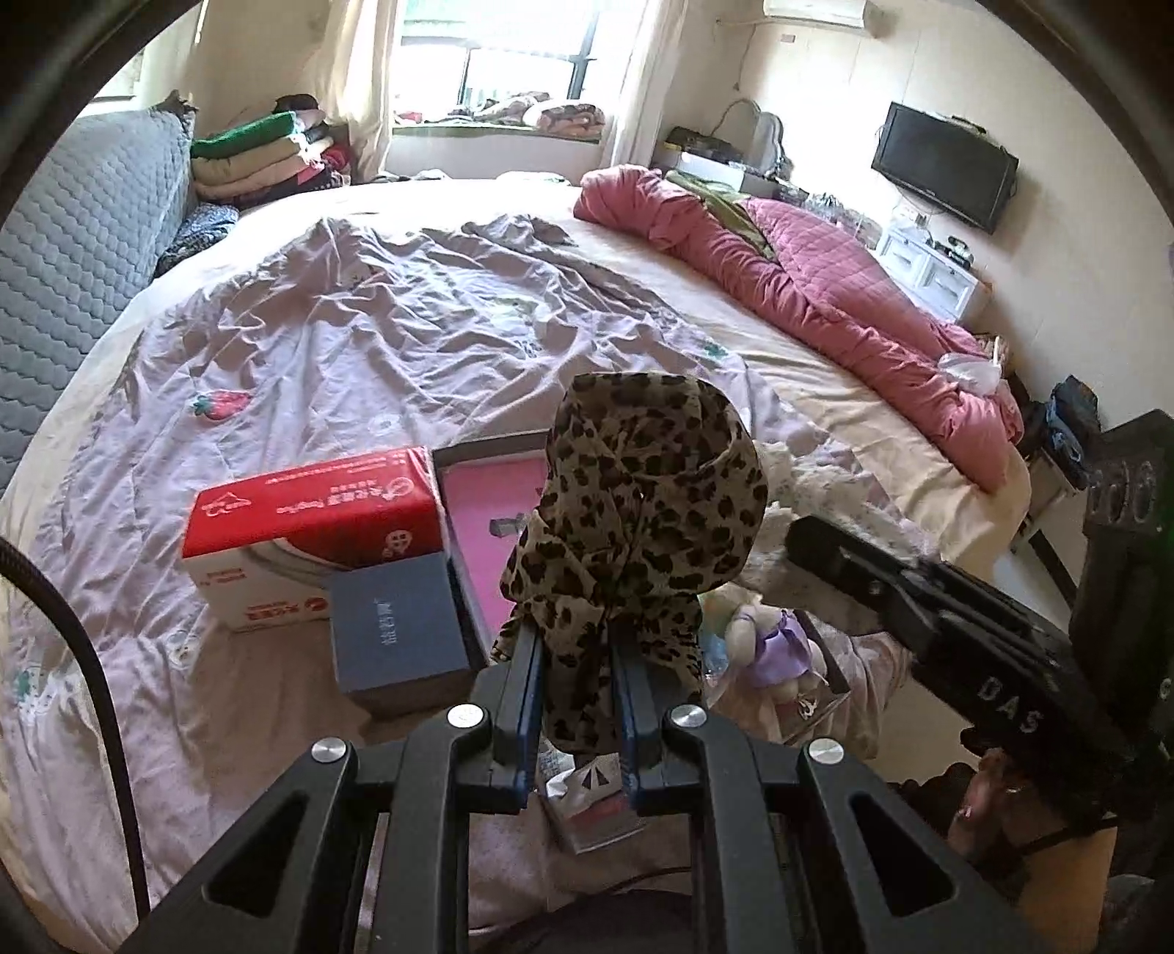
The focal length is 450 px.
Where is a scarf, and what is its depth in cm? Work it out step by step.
Pixel: (645, 506)
Edge pixels: (523, 530), (709, 590)
Apparent size = sqrt((709 - 523)**2 + (590 - 530)**2) = 195 px
Real size ~ 5.2 cm
Distance = focal length * real size / apparent size = 450 * 5.2 / 195 = 12.0 cm
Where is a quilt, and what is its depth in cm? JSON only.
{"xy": [821, 278], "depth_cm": 76.0}
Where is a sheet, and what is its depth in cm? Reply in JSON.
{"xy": [367, 331], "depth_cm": 49.3}
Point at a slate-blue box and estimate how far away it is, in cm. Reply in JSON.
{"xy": [399, 631], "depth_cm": 22.2}
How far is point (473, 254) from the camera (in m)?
0.713
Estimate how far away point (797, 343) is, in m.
0.757
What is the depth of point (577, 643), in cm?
10.7
